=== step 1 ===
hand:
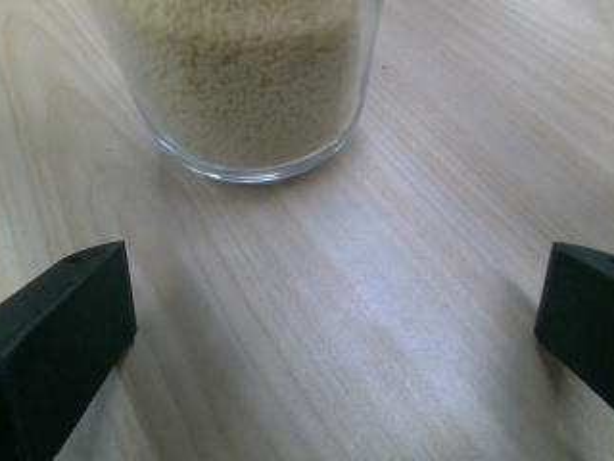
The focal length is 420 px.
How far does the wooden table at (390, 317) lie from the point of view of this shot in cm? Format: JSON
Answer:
{"answer_cm": 9.3}
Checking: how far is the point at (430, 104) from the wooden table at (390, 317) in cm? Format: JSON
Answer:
{"answer_cm": 6.6}
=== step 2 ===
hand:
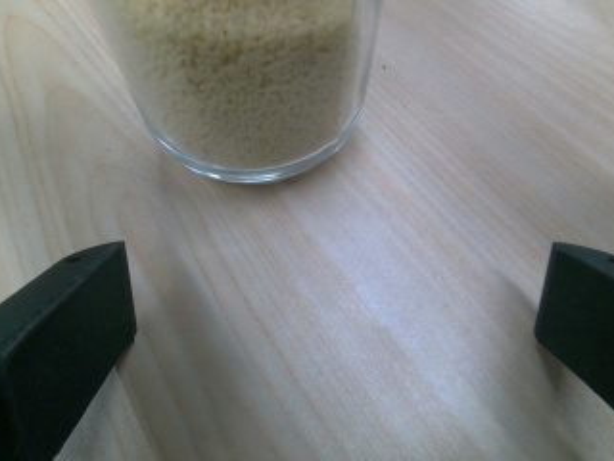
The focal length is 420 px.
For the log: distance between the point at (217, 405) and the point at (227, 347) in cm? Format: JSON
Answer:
{"answer_cm": 1.2}
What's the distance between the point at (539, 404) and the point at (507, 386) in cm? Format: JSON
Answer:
{"answer_cm": 0.7}
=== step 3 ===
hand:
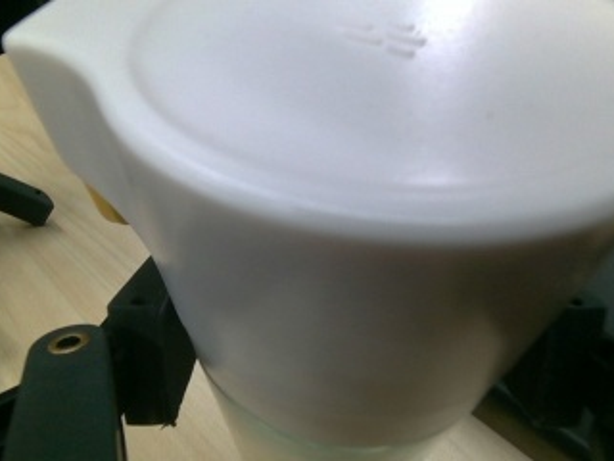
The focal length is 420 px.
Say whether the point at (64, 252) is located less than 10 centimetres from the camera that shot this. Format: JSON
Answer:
{"answer": false}
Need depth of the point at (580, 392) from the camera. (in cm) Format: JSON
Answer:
{"answer_cm": 7.2}
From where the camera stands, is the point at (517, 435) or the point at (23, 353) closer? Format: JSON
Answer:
{"answer": "point at (517, 435)"}
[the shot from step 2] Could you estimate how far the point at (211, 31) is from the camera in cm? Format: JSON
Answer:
{"answer_cm": 6.9}
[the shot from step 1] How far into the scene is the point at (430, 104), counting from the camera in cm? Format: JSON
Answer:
{"answer_cm": 12.3}
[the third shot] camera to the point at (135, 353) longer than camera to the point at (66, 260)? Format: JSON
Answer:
{"answer": false}
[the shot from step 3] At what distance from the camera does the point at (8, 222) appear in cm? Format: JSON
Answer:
{"answer_cm": 22.8}
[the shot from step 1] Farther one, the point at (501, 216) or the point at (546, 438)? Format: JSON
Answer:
{"answer": "point at (501, 216)"}
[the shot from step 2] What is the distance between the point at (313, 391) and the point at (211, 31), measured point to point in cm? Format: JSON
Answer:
{"answer_cm": 7.1}
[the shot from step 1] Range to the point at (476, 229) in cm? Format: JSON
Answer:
{"answer_cm": 10.4}
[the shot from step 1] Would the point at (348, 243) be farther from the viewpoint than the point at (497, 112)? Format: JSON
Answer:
{"answer": false}
